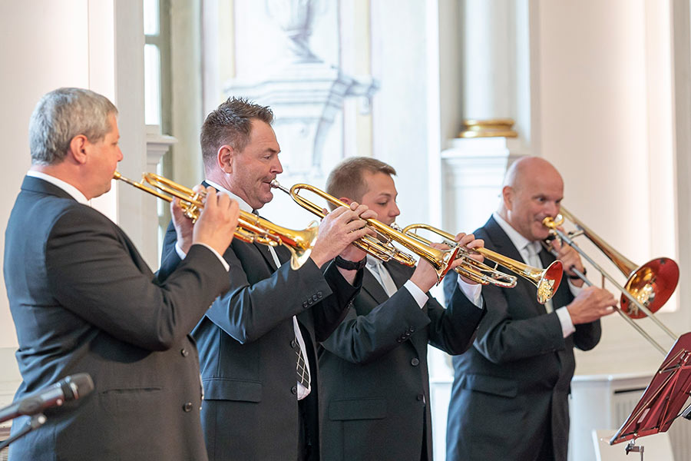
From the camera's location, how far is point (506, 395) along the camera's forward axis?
28.4 feet

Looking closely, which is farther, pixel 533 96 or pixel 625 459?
pixel 533 96

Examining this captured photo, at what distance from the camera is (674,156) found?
48.1 ft

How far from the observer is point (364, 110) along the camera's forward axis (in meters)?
12.9

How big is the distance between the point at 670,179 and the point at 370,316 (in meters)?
7.50

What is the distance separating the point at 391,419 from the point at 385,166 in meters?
1.32

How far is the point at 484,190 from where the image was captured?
12297 mm

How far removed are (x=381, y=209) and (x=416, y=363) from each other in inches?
29.0

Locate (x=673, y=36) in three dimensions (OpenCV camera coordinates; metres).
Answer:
(2.40, -1.42, 14.63)

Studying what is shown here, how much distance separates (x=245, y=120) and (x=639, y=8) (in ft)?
27.4

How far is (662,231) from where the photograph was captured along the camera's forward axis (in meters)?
14.7

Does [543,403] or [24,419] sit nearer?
[24,419]

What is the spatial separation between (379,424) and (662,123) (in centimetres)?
761

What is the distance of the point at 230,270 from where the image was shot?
6562mm

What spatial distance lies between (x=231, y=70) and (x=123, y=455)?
25.1ft

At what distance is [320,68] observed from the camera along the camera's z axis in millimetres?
12656

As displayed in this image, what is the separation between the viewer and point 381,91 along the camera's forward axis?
12961 mm

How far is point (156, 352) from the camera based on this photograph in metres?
5.25

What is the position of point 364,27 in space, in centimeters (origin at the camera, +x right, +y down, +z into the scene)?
(12, -131, 1291)

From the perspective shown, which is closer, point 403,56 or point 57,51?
point 57,51

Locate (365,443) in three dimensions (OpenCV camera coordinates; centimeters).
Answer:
(8, 80, 750)

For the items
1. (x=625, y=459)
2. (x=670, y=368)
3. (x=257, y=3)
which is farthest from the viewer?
(x=257, y=3)

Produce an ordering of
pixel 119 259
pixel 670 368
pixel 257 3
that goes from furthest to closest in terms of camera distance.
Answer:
1. pixel 257 3
2. pixel 670 368
3. pixel 119 259
